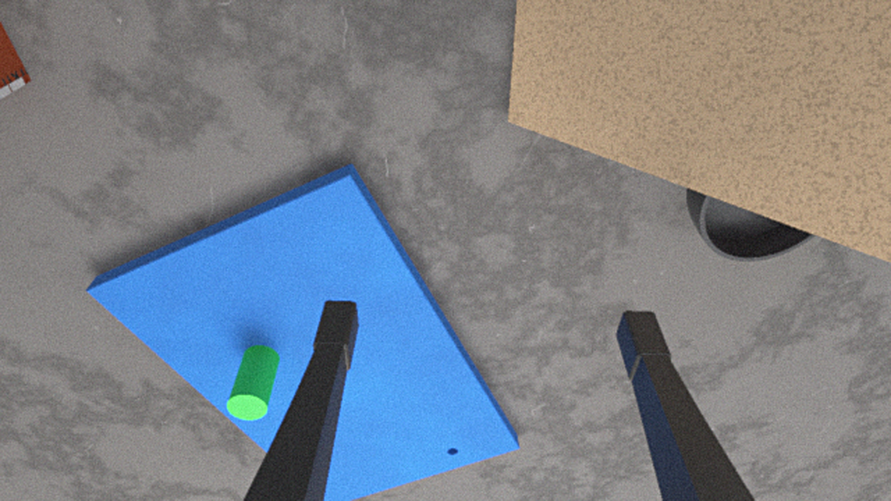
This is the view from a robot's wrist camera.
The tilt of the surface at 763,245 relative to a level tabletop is 87°.
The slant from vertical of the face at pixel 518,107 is 41°.
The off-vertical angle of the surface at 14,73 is 0°.
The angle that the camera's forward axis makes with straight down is 36°.
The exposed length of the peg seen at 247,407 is 3 centimeters.
